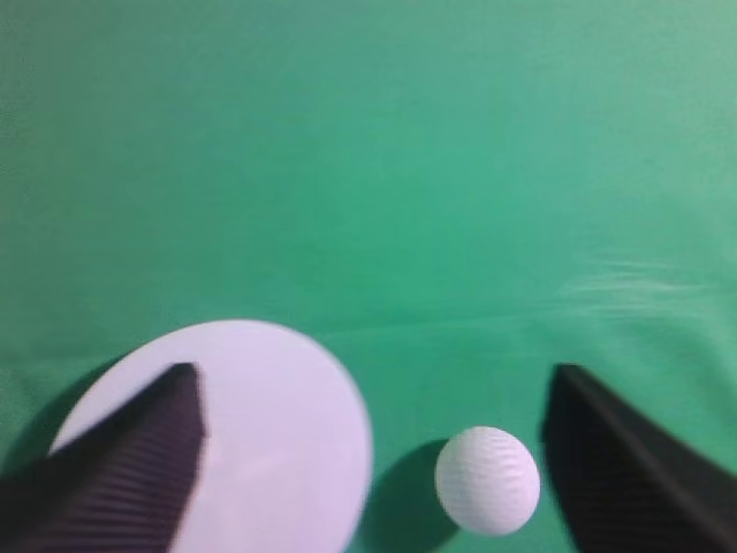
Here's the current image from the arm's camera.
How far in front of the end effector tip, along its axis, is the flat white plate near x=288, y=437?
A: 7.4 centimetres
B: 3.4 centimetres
A: 7.4 centimetres
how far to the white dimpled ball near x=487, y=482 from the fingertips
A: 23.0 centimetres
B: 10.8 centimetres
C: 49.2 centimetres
B: 10.8 centimetres
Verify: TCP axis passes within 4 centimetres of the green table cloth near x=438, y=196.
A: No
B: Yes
B: Yes
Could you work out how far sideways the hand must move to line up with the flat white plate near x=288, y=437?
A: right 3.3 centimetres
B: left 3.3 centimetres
B: left 3.3 centimetres
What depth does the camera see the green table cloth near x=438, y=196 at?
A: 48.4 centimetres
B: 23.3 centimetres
B: 23.3 centimetres
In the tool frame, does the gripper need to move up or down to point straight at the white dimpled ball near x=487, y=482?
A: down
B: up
A: down
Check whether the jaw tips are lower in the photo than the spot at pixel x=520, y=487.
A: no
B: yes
A: no
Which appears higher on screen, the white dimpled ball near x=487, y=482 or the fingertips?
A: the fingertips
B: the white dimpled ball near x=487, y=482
A: the fingertips
